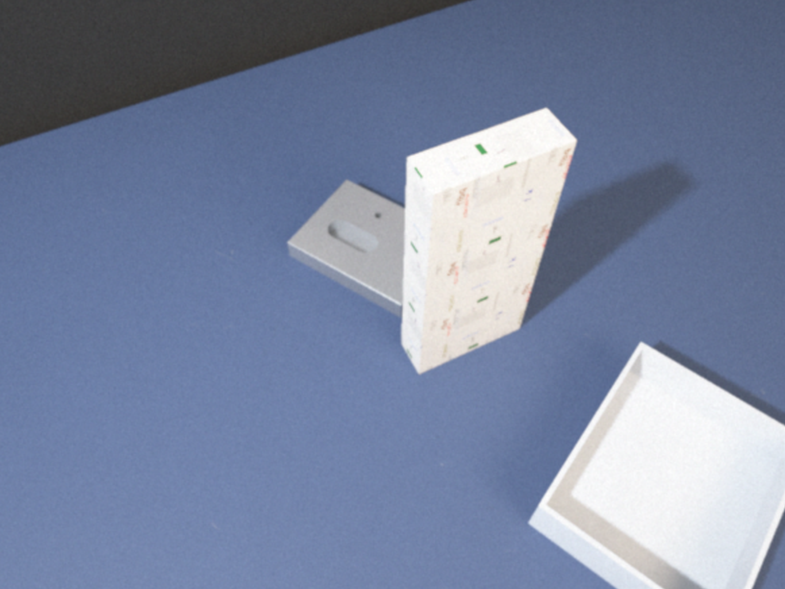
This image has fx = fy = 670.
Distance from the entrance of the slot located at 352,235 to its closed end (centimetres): 1.0
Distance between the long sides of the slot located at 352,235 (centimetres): 1.8
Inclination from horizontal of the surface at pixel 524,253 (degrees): 90
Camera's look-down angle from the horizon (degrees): 57
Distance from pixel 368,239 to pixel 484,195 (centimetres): 19.3
